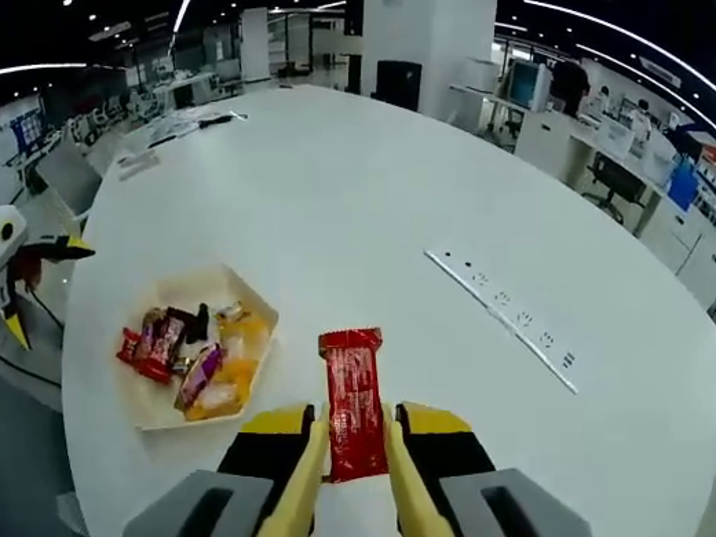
[request] Range to the point at x=335, y=388? Give it in centimeters. Digits only.
[reply] 13.7
[request] What's the range from the camera to the red snack bar located at x=353, y=402? Give it in centimeters. Digits only.
[reply] 13.2
[request] is the table located at x=376, y=209 further away than 30 centimeters from cam
Answer yes or no.
[reply] yes
